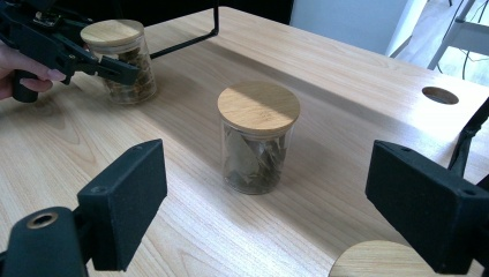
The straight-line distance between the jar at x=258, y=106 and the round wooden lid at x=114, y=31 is 20 centimeters.
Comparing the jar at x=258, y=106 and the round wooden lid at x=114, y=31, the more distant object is the round wooden lid.
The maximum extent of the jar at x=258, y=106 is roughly 10 centimeters.
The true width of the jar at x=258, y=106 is 6 centimeters.
